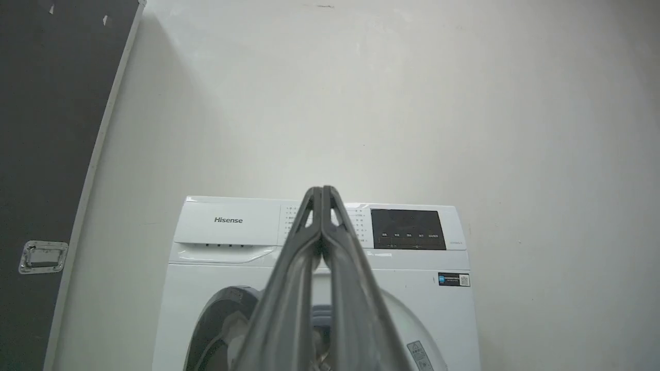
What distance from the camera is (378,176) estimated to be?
107.4 centimetres

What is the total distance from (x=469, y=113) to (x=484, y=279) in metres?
0.74

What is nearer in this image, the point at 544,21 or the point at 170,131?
the point at 170,131

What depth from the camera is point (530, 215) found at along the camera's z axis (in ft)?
3.52

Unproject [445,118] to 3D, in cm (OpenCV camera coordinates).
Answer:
(55.3, -28.2, 115.6)

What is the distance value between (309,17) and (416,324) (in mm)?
1325

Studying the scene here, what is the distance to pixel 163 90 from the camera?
108.3cm

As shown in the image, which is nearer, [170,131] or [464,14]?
[170,131]

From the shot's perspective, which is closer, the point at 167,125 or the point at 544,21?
the point at 167,125

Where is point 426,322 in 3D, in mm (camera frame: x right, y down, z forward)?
(192, 274, 473)

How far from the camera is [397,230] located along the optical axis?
53.0cm

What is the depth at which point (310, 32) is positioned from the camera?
1.21m

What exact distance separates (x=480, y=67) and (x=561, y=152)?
55.6cm

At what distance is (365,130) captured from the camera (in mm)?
1123

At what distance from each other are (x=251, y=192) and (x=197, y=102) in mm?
489

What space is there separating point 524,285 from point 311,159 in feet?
3.40

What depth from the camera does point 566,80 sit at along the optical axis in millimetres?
1204

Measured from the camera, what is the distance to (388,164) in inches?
42.89

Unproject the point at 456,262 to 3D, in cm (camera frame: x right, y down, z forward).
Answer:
(26.9, 17.2, 51.5)

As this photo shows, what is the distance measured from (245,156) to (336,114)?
44.1 cm

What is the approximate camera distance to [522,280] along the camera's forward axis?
101.5cm
